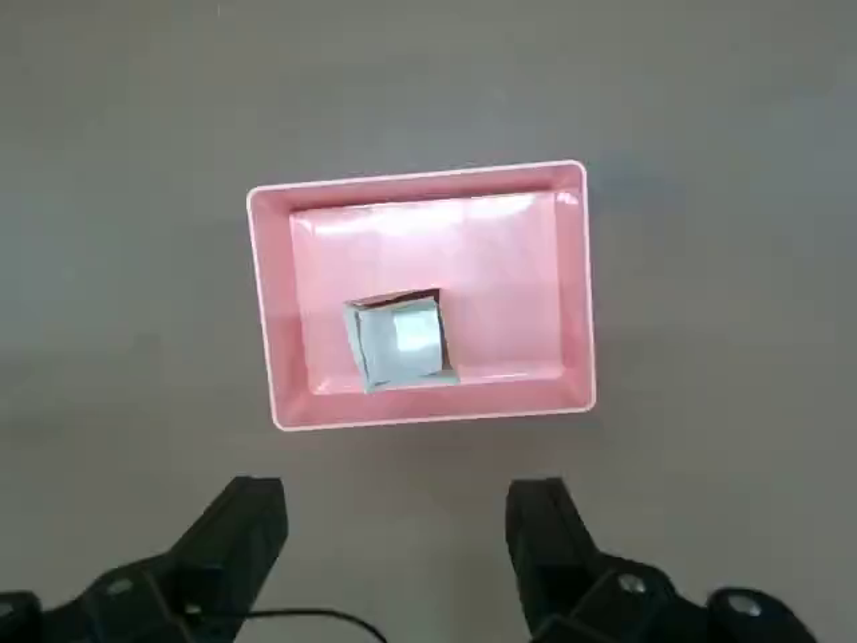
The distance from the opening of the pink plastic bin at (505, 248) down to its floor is 3.9 in.
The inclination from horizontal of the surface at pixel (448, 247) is 0 degrees.
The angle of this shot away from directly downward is 7 degrees.
